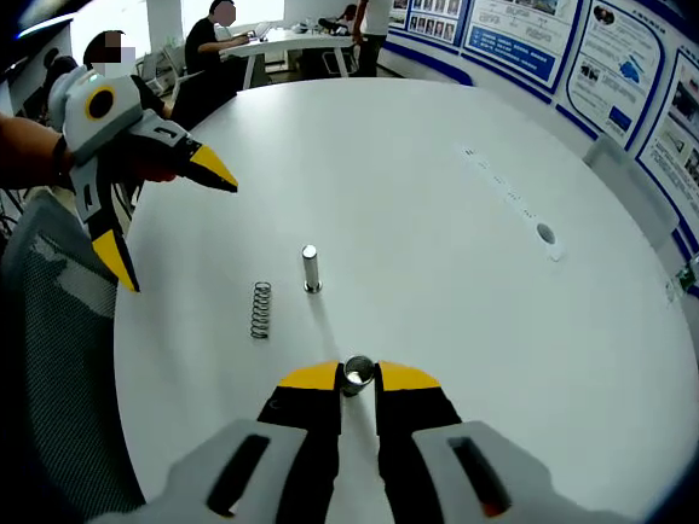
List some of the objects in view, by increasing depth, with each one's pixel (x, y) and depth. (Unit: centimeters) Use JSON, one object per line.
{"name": "metal coil spring", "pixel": [259, 326], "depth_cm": 20.5}
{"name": "white desk", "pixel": [435, 228], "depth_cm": 30.2}
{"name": "white power strip", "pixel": [538, 228], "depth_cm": 32.8}
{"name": "white desk", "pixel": [278, 40], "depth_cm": 141.6}

